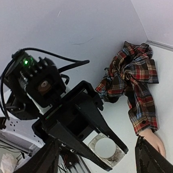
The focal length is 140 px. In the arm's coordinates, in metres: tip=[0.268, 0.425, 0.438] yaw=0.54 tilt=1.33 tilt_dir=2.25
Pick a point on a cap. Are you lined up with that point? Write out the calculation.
Cap: at (106, 147)
Going straight down, the gripper lands at: (119, 155)
Gap right in the picture ≈ -0.010 m
Gap up in the picture ≈ 0.009 m
Picture right, in the arm's axes = (cos(yaw), sin(yaw)) = (cos(0.54), sin(0.54)) = (0.858, 0.514)
Picture up, in the arm's axes = (-sin(yaw), cos(yaw)) = (-0.514, 0.858)
Move = gap right × picture right + gap up × picture up = -0.010 × (0.858, 0.514) + 0.009 × (-0.514, 0.858) = (-0.013, 0.003) m
Target = tip + move = (0.268, 0.425) + (-0.013, 0.003) = (0.255, 0.428) m
Length of the move = √((-0.013)² + 0.003²) = 0.013 m
Lined up (within 0.02 m)? 0.013 < 0.02, so yes
